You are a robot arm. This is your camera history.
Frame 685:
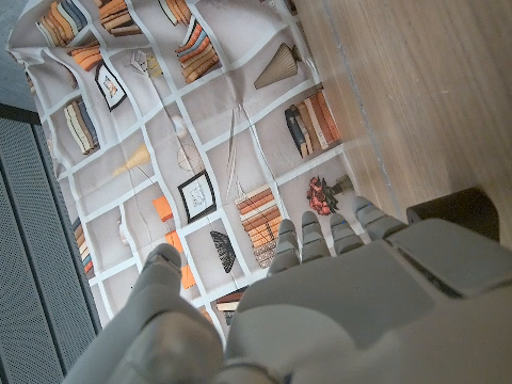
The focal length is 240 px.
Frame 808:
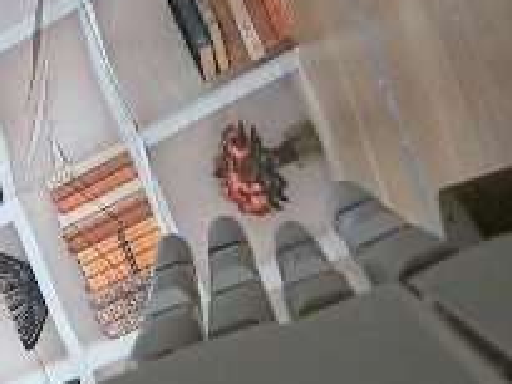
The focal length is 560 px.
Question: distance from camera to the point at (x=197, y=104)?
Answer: 61.0cm

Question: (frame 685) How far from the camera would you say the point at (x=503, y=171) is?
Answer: 11.0cm

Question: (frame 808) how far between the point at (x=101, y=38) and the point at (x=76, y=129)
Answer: 9.8cm

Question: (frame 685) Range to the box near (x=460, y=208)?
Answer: 13.0cm

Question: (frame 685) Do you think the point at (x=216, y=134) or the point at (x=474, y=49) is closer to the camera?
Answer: the point at (x=474, y=49)

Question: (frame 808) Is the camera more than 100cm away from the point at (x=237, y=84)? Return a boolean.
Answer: false

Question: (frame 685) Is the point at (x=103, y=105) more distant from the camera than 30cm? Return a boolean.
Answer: true

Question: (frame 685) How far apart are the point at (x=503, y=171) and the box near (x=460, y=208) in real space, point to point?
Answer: 2.8cm

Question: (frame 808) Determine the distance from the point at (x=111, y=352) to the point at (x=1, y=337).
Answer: 13.4cm

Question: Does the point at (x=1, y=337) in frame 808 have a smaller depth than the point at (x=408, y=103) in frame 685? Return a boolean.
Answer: false

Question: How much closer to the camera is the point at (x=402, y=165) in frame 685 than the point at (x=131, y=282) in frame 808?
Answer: 37.5cm

